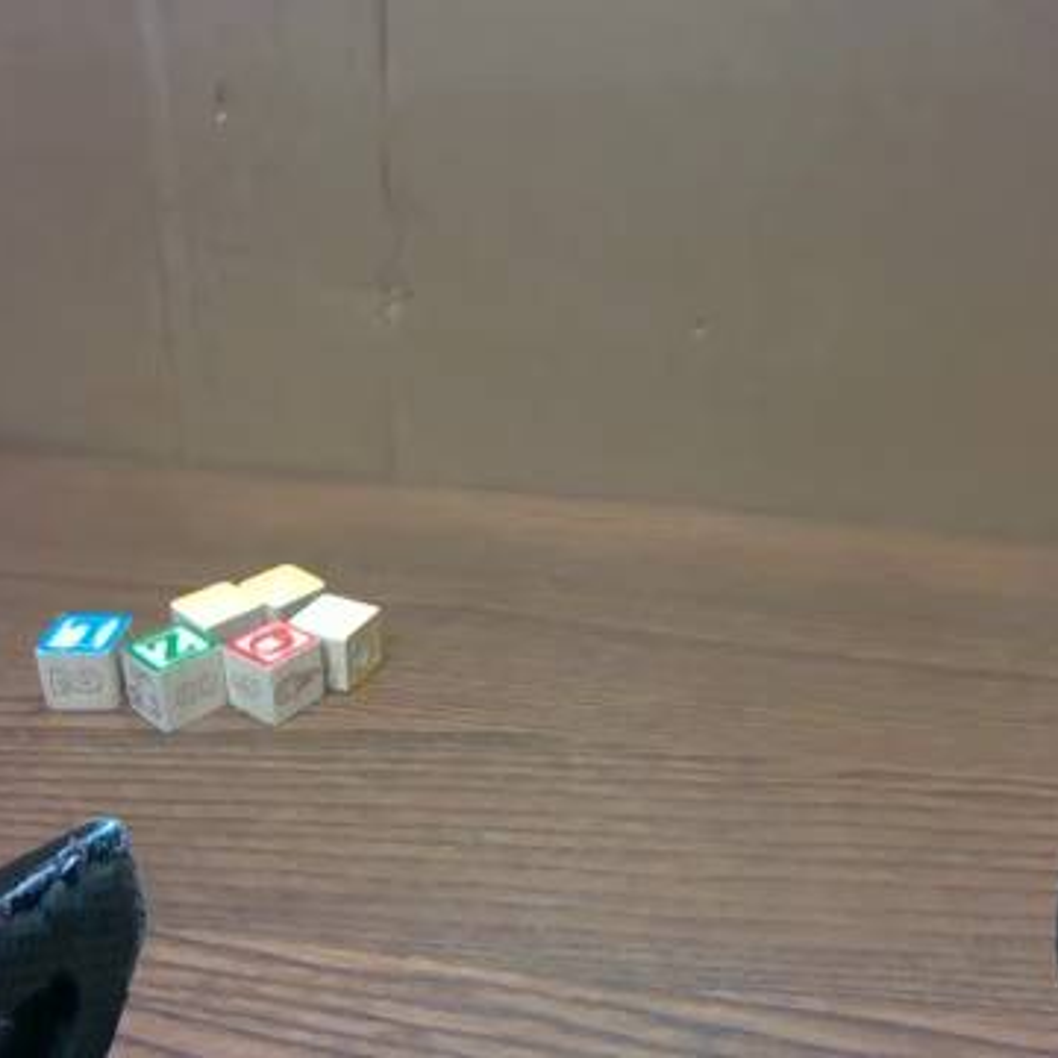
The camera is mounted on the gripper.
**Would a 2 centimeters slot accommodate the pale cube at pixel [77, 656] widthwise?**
No.

